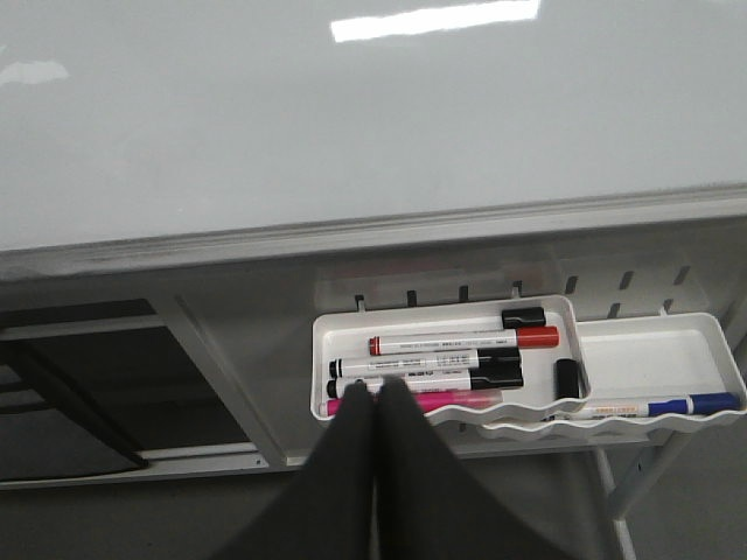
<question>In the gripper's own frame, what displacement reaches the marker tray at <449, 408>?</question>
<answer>right: 2.1 in, down: 6.3 in, forward: 9.3 in</answer>
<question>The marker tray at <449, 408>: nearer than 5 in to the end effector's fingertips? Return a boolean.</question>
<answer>false</answer>
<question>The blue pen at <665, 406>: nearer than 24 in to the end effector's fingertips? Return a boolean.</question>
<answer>true</answer>
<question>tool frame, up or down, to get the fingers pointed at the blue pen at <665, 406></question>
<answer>down</answer>
